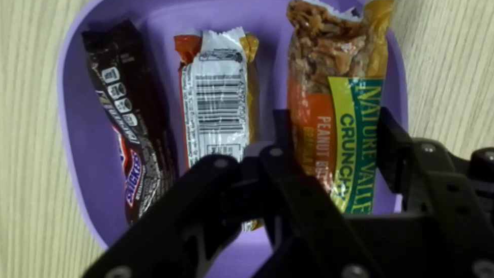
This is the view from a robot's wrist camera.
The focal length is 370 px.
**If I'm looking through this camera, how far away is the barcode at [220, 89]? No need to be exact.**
19 centimetres

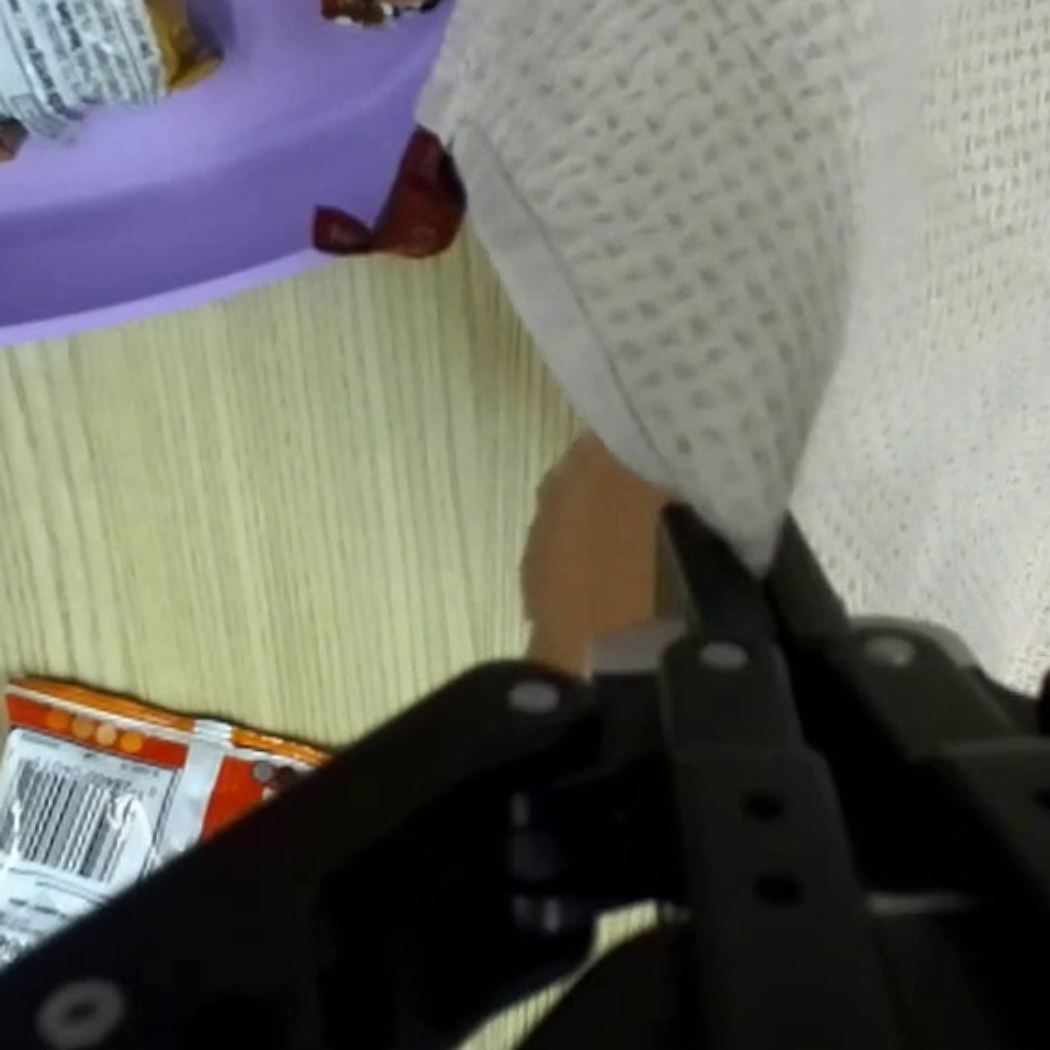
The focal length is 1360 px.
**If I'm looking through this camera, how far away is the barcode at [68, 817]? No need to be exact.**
34 centimetres

